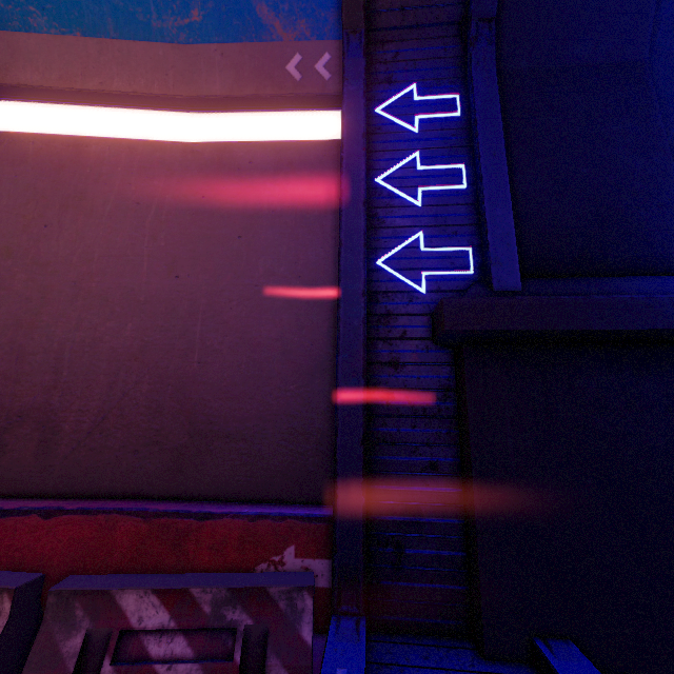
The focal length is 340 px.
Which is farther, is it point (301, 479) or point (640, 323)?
point (301, 479)

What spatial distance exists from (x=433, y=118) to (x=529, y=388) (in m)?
4.62

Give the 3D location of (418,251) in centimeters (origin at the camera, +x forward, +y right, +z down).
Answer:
(509, 123, -130)

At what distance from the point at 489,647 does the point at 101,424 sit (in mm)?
5826

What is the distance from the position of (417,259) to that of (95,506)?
5679 millimetres

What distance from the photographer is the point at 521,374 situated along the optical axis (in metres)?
4.18

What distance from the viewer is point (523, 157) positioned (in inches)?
212

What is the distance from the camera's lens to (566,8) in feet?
18.3

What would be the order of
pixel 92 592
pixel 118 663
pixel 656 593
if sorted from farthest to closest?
pixel 656 593
pixel 92 592
pixel 118 663

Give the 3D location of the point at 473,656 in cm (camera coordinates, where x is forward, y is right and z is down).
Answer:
(357, 145, 339)

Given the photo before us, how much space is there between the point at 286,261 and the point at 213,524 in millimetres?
4074

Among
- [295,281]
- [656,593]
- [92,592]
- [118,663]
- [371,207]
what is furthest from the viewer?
[295,281]

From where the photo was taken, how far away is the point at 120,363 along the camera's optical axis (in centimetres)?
545

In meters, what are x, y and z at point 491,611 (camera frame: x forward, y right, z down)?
(3.62, 1.66, 2.95)

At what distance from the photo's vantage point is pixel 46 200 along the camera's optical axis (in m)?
6.06

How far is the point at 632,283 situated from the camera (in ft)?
15.0

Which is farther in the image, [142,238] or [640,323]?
[142,238]

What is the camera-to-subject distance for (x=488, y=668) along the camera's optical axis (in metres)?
3.41

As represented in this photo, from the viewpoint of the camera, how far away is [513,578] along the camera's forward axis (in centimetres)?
367

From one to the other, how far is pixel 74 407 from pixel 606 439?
24.1ft

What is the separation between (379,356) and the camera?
4754mm

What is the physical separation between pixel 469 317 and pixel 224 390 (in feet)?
12.3

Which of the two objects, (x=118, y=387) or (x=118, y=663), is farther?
(x=118, y=387)
